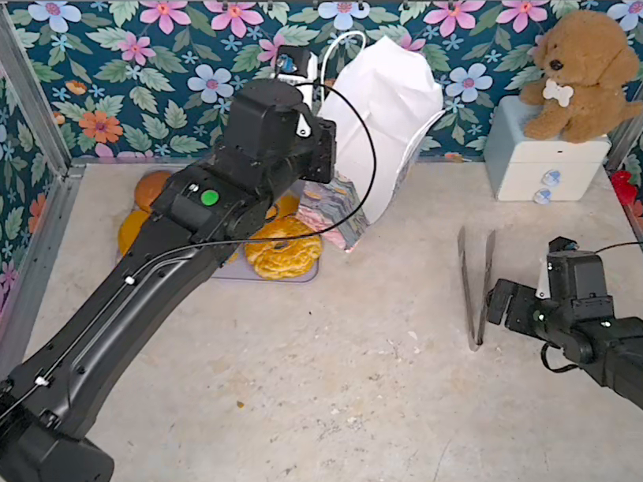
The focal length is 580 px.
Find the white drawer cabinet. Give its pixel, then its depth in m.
(522, 168), 1.085 m
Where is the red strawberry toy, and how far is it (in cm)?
(622, 185), 119.9 cm
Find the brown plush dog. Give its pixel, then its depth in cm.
(587, 79), 93.1 cm
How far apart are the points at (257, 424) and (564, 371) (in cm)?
44.8
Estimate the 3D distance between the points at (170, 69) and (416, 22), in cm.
46.3
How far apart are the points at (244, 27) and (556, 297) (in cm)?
68.1
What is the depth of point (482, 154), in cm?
124.1
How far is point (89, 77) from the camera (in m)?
1.108
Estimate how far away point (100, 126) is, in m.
1.202
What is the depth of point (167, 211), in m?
0.498
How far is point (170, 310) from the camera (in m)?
0.487
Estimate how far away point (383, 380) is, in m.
0.923
